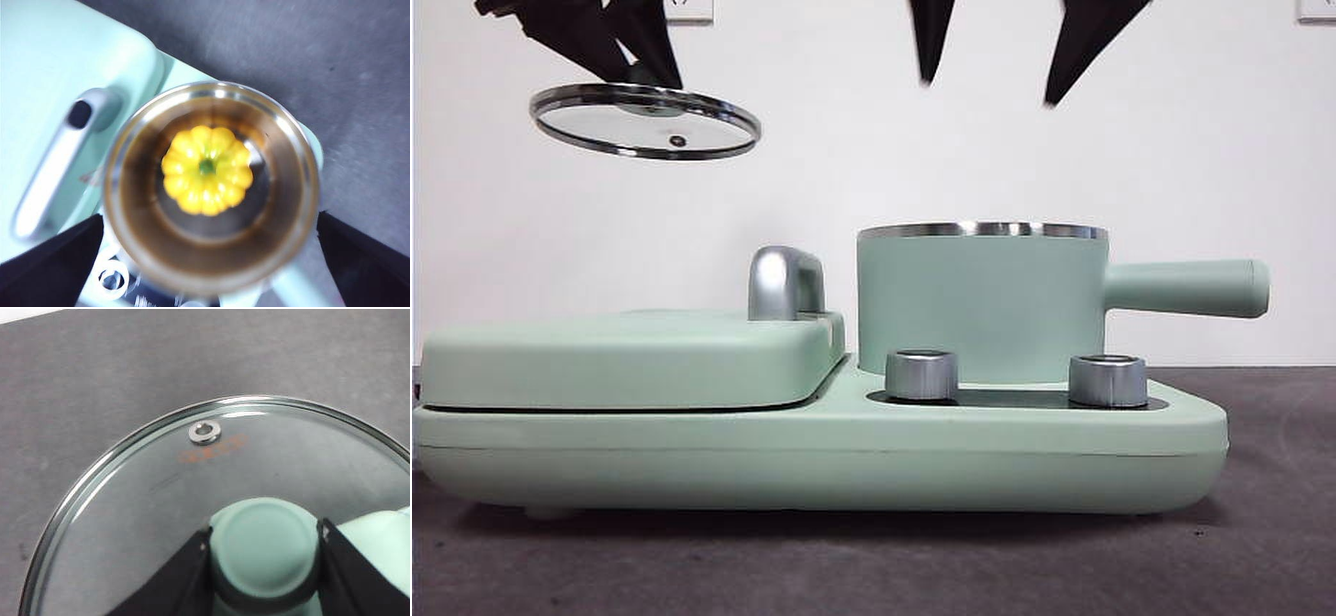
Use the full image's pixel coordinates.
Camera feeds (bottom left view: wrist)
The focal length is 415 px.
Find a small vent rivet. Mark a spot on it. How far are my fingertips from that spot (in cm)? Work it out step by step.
Where the fingertips would meet: pixel (269, 536), depth ≈ 12.3 cm
Small vent rivet: pixel (205, 432), depth ≈ 16.5 cm
Forward = object depth − fingertip depth = 16.5 − 12.3 = 4.2 cm
Right of the fingertips ≈ -2.5 cm
Down from the fingertips ≈ -3.1 cm
Total distance = √(forward² + right² + down²) = √(4.2² + (-2.5)² + (-3.1)²) = 5.8 cm
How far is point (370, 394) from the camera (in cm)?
46.0
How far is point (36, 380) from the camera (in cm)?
44.6
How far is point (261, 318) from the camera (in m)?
0.509
